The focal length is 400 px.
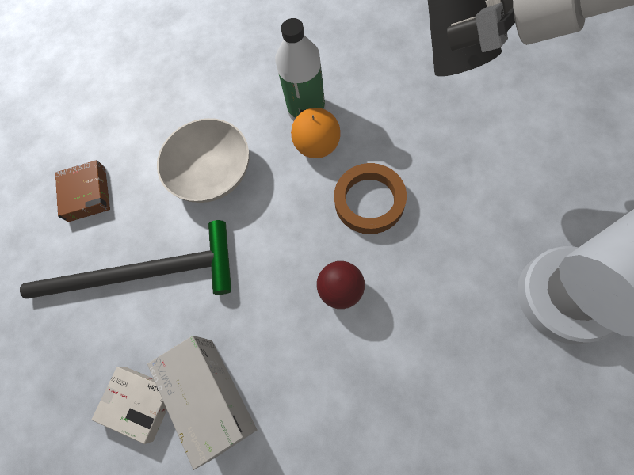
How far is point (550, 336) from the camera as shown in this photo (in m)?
0.535

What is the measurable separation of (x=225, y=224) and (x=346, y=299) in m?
0.229

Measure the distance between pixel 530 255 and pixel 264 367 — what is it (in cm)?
41.3

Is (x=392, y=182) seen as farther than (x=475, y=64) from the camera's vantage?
Yes

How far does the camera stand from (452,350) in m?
0.549

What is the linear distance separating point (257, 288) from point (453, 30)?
1.356 feet

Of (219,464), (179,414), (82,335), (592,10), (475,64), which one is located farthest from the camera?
(82,335)

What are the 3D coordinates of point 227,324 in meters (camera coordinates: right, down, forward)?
(-0.130, 0.128, 0.588)

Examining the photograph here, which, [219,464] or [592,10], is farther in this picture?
[219,464]

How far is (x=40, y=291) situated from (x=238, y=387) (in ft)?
1.108

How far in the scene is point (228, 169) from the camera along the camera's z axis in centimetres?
67.0

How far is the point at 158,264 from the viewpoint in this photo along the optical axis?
1.973ft

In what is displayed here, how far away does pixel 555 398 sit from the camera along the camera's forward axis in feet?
1.700

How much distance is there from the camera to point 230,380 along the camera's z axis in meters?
0.551

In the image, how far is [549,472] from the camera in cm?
49.2

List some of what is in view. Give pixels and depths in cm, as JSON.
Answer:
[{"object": "bottle", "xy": [299, 70], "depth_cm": 57.1}, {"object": "box", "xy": [82, 191], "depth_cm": 65.5}, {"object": "hammer", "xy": [147, 269], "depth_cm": 60.1}]

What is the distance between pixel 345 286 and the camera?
0.525 m

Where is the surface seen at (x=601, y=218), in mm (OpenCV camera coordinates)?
(417, -28, 591)
